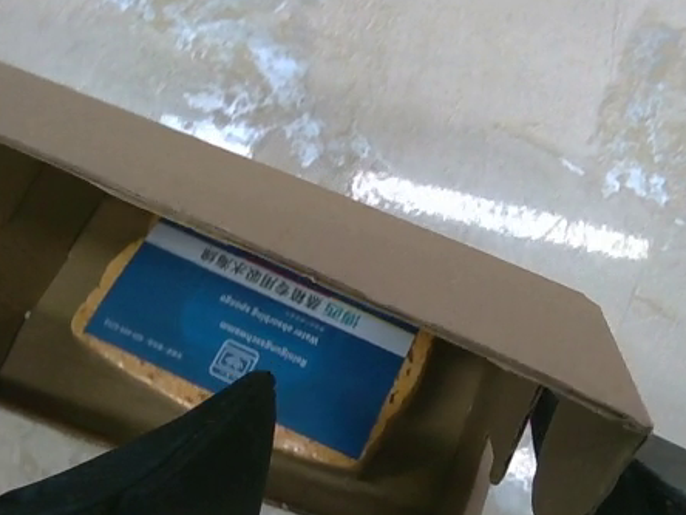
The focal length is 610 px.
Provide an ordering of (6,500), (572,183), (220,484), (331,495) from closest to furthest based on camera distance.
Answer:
(6,500)
(220,484)
(331,495)
(572,183)

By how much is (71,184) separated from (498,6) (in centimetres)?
18.4

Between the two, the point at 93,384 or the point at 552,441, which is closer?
the point at 552,441

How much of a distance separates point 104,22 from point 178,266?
123mm

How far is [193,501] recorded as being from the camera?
94 mm

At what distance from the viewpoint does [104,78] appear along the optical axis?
0.893ft

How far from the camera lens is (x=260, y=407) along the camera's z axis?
0.136 m

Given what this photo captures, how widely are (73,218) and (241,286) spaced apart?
6.8cm

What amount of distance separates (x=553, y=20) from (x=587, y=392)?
0.224 m

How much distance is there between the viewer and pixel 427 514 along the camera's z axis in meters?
0.204

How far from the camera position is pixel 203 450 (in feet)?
0.321

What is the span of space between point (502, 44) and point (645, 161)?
80 mm

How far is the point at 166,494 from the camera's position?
8.4 centimetres

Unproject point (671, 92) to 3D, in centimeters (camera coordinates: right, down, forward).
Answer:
(14.2, -7.2, 25.6)

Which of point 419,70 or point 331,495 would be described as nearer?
point 331,495

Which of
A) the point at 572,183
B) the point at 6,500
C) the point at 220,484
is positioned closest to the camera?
the point at 6,500

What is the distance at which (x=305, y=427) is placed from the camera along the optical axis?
19.6 centimetres

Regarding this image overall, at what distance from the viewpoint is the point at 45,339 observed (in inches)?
8.93

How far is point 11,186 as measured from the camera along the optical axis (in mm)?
203

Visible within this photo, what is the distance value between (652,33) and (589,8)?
3.0 centimetres

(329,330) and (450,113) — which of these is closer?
(329,330)

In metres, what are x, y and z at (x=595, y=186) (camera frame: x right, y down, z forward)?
(0.109, -0.031, 0.257)

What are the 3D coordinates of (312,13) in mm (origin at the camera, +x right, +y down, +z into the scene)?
(-12, -102, 267)
